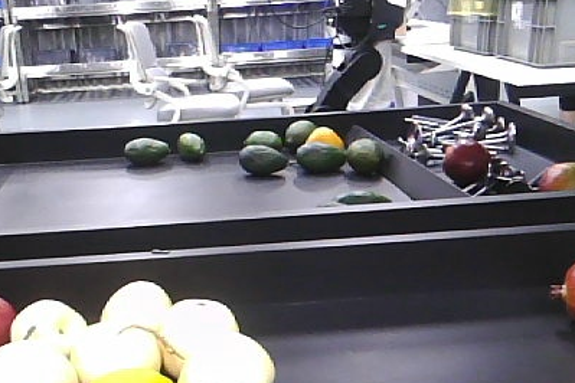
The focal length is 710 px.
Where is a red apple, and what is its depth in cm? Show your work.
Pixel: (467, 159)
Opposite edges: (451, 146), (482, 177)
Size in the image = √((482 − 451)² + (177 − 146)²) = 44 px
Real size ≈ 7.6 cm
Depth = focal length × real size ÷ size in the image = 710 × 7.6 ÷ 44 = 122.6 cm
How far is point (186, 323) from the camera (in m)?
0.673
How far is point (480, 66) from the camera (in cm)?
225.1
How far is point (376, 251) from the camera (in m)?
0.831
